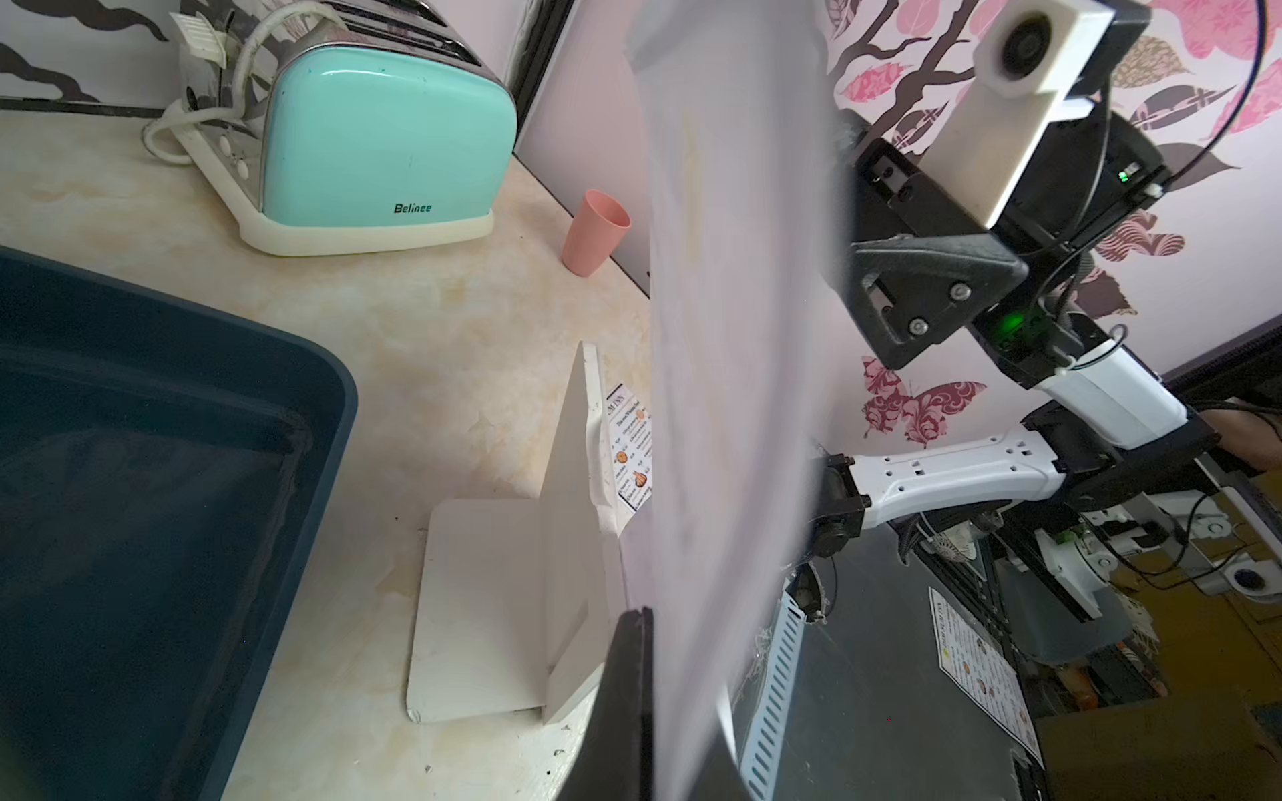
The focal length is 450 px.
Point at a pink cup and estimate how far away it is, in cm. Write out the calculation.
Location: (598, 226)
Endpoints: (571, 225), (617, 246)
Size in the image = √((617 - 571)² + (246 - 225)²) = 51 px
Real size ≈ 7.2 cm
Distance = focal length · real size / size in the image = 450 · 7.2 / 51 = 63.5 cm
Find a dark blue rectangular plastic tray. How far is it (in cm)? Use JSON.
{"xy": [175, 415], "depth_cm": 30.7}
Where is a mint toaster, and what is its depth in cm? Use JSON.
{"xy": [362, 154], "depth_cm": 40.6}
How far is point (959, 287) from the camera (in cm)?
19.3
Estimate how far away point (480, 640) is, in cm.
32.8
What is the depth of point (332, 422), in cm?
31.5
